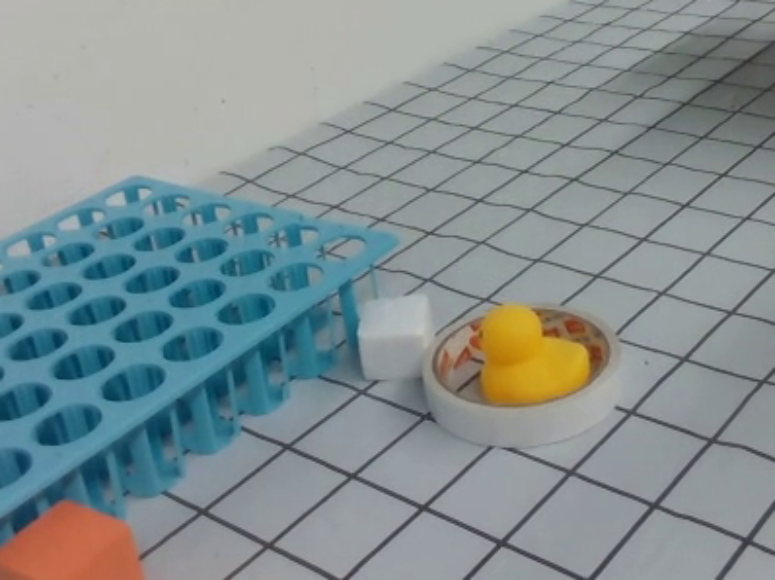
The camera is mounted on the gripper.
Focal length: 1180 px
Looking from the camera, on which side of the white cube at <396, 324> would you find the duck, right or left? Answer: Right.
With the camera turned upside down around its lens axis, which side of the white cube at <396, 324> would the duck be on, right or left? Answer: Left.
